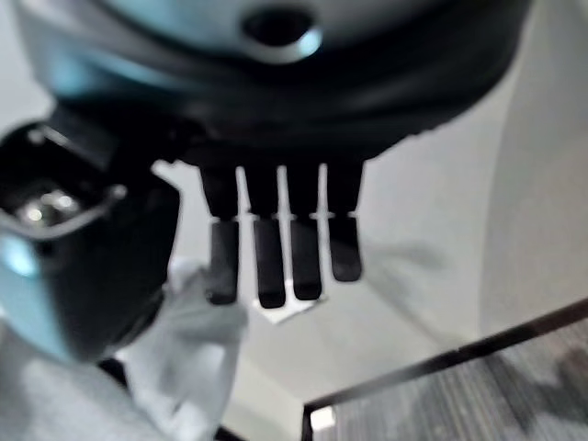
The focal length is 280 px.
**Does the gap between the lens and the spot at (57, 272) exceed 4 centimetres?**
Yep

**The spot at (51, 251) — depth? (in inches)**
2.3 inches

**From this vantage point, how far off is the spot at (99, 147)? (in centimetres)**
5.8 centimetres

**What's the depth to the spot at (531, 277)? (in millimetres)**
539 millimetres

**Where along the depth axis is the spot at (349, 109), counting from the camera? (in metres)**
0.056 metres

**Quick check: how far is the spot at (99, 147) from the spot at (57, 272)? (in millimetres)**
29 millimetres

